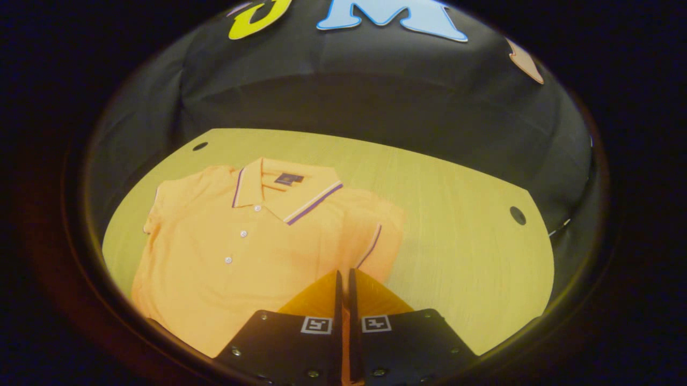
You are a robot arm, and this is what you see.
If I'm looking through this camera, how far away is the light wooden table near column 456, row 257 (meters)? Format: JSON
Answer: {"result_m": 0.165}
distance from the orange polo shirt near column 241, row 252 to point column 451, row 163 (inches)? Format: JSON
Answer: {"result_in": 16.9}
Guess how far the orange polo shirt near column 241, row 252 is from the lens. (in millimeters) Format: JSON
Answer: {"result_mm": 159}
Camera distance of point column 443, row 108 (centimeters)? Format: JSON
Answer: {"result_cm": 27.0}
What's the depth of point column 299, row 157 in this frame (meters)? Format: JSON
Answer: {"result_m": 0.310}
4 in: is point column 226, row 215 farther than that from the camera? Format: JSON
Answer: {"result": true}
